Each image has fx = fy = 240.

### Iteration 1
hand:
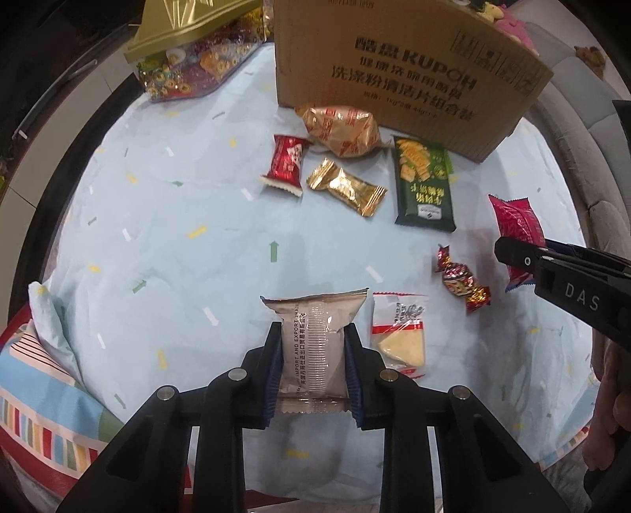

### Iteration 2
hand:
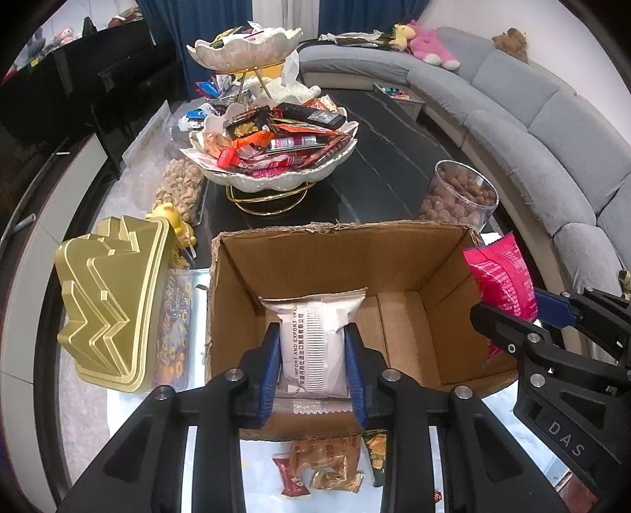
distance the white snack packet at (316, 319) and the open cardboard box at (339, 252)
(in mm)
about 118 millimeters

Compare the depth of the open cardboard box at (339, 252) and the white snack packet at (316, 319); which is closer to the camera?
the white snack packet

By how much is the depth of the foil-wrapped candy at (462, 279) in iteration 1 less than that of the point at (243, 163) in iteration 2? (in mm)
163 millimeters

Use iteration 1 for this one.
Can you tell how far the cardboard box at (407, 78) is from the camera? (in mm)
about 146 millimeters

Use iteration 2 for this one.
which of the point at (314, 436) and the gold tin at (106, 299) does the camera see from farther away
the gold tin at (106, 299)

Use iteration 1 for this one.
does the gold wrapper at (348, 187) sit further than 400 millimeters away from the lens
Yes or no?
no

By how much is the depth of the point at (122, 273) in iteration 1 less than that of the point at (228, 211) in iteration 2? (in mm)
245 millimeters

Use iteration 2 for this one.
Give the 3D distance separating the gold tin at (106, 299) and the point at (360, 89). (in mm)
about 1851 millimeters

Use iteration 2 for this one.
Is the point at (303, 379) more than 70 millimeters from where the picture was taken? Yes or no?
yes

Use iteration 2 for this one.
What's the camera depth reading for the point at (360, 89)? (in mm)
about 1366 millimeters

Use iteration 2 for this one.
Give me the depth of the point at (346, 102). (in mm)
about 651 millimeters

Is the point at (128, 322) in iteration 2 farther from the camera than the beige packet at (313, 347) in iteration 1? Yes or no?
yes

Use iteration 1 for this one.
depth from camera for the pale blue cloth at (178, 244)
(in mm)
about 166 millimeters

